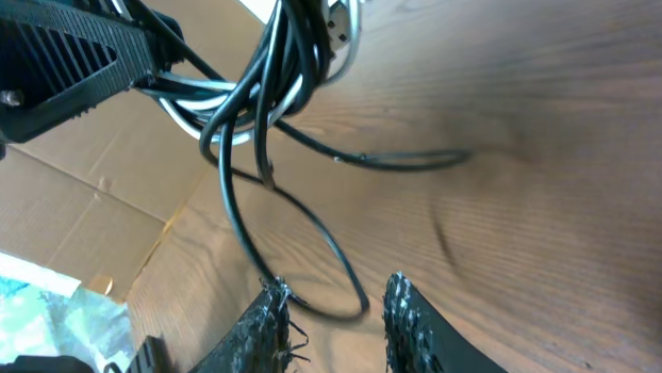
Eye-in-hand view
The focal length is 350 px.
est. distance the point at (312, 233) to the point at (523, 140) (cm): 22.9
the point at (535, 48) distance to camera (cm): 29.4
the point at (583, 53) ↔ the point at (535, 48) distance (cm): 4.5
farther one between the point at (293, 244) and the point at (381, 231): point at (293, 244)
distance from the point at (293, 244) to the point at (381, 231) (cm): 13.6
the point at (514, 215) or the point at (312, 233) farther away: point at (312, 233)
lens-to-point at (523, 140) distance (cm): 25.5
